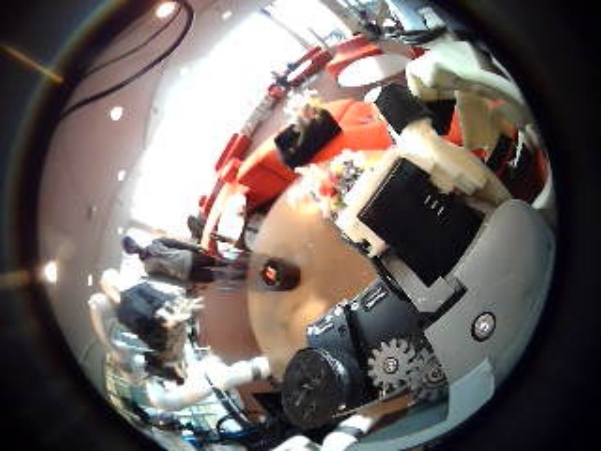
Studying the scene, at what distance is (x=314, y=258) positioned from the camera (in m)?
0.460

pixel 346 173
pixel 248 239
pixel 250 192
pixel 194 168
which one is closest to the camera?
pixel 346 173

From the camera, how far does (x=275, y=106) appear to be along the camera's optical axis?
14.052 ft

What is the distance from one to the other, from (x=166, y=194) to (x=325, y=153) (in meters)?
5.385

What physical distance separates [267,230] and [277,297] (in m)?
0.316

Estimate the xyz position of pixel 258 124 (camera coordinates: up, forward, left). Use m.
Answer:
(3.681, 4.637, 1.392)

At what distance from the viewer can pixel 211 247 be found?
93.82 inches

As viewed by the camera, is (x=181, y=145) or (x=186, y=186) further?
(x=186, y=186)

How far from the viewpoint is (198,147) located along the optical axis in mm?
3795

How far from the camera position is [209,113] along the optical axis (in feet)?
11.127

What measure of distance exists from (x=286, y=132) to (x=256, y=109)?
16.170 feet

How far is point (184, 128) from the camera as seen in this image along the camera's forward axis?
316.8cm

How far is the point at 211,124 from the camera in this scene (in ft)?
12.022

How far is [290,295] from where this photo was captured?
18.77 inches

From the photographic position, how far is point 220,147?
427.8 centimetres

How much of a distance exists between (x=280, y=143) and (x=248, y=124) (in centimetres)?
481.5

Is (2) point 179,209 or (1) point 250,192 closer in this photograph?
(1) point 250,192

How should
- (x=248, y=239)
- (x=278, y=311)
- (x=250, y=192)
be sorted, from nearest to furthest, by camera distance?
(x=278, y=311) → (x=250, y=192) → (x=248, y=239)

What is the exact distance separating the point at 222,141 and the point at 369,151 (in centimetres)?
535.3

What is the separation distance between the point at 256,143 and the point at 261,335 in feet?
15.341

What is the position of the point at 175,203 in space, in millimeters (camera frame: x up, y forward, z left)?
(631, 4006, 4170)

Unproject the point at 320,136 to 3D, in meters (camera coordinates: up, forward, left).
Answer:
(0.488, 0.725, -0.144)

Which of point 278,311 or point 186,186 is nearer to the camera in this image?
point 278,311
